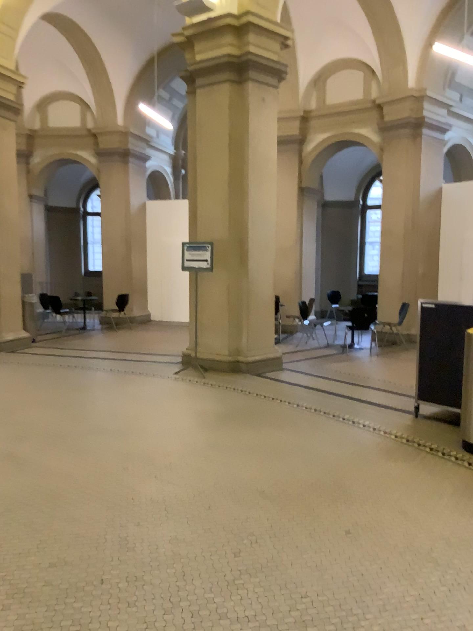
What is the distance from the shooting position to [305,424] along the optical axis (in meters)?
4.96

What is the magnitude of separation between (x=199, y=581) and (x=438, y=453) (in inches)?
96.5

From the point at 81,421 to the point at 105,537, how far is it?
214 cm

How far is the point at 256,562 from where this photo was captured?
271 centimetres

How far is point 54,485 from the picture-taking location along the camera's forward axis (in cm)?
358

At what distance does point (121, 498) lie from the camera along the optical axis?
11.2 feet

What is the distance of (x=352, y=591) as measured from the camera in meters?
2.49

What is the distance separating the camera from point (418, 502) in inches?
133

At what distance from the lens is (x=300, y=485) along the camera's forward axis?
3.61 meters

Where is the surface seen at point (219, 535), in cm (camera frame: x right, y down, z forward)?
(-10, 124, 297)

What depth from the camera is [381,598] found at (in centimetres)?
244

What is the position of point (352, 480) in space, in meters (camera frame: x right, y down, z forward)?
(0.80, 1.17, 3.70)

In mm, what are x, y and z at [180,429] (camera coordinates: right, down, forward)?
(-523, 1044, 4797)

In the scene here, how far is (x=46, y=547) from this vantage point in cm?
283
